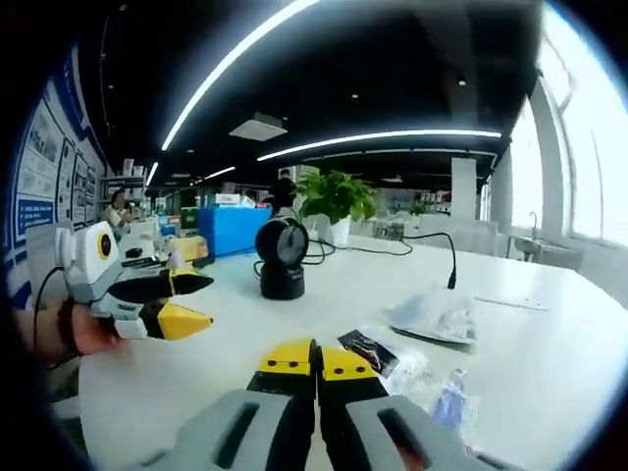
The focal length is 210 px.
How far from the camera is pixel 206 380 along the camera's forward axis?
0.481 ft

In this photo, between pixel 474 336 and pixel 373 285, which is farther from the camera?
pixel 373 285

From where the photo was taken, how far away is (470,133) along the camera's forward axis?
283.5 centimetres

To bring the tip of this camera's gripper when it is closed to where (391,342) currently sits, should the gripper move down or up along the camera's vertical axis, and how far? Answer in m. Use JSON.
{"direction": "down", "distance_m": 0.069}

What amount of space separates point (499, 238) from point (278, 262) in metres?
2.805

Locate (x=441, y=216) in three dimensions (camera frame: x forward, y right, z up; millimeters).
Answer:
(988, 611, 141)

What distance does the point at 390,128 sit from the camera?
3.516 meters

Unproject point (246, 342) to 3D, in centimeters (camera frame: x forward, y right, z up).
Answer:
(21.9, -9.7, -12.2)

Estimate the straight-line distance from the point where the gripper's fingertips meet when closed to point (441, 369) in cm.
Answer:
14.4

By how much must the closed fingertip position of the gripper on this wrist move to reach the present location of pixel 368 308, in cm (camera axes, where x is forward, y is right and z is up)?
(19.6, 5.7, -5.2)

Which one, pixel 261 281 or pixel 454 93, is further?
pixel 454 93

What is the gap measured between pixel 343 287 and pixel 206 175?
6627 mm

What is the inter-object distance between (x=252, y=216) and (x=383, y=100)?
313.3 cm

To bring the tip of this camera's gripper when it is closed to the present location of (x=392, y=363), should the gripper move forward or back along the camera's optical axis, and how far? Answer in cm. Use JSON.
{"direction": "forward", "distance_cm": 6.2}

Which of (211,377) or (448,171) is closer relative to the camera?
(211,377)

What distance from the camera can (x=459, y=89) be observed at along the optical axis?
6.047ft

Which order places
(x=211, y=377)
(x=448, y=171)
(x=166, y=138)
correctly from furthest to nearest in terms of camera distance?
(x=448, y=171) → (x=166, y=138) → (x=211, y=377)

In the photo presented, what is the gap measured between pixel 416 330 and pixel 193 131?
16.727 feet

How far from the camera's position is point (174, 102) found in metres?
2.171

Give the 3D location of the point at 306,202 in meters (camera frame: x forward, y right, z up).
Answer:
(0.801, -0.077, 0.156)

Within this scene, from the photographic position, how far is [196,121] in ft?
9.881

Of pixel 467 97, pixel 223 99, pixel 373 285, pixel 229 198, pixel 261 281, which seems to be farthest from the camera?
pixel 223 99

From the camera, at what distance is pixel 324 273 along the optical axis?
0.499m

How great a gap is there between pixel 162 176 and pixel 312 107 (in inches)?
209.20

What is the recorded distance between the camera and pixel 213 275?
43.0 centimetres

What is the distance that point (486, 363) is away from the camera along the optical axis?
0.514 ft

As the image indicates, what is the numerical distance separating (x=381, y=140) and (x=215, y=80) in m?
3.568
